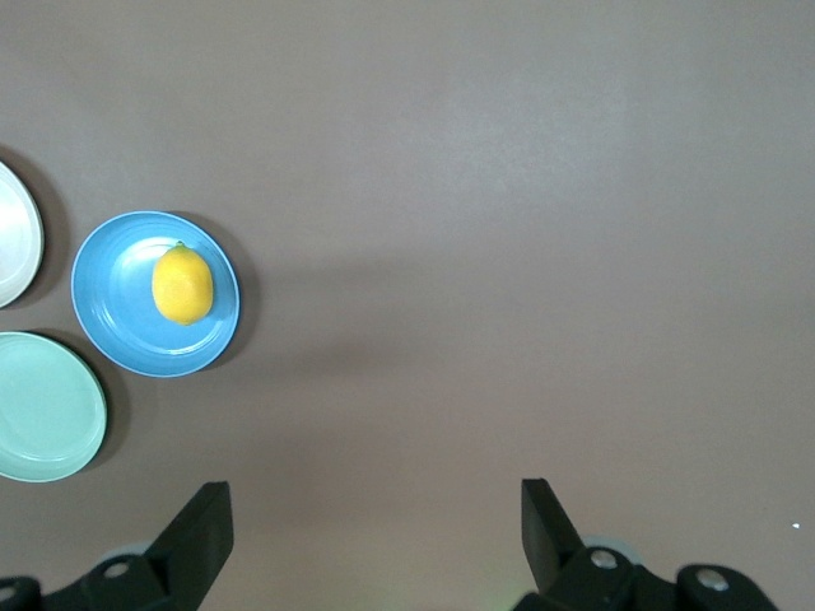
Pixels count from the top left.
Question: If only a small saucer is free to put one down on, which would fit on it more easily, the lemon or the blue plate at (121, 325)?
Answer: the lemon

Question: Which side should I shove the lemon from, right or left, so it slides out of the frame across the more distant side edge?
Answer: left

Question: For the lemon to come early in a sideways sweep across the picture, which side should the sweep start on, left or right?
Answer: left

